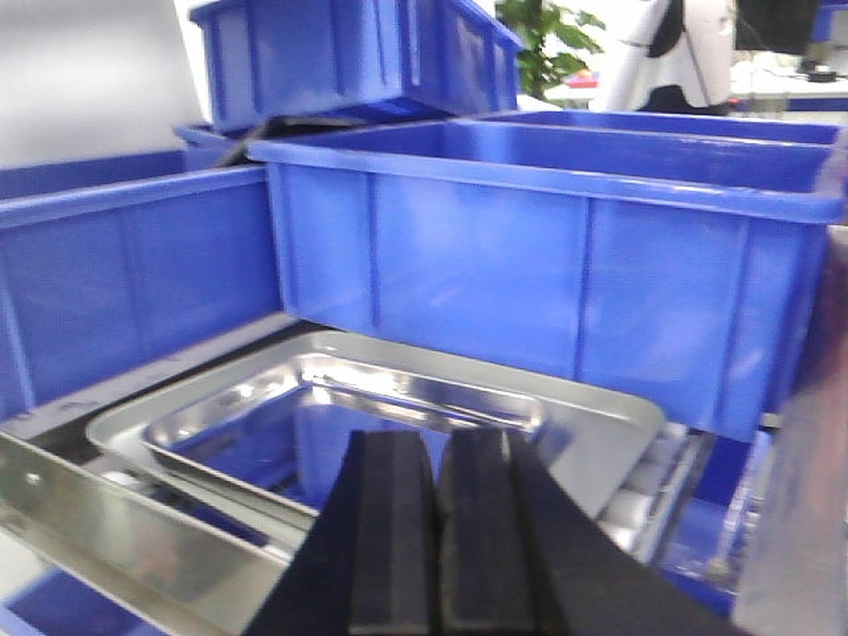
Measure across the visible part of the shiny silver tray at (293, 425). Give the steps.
Physical size ≈ 39.5 cm
Endpoints: (89, 428), (664, 421)
Apparent size = √((664 - 89)² + (428 - 421)²) = 575 px
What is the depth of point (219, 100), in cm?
93.1
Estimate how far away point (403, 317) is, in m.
0.577
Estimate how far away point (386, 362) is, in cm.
55.2
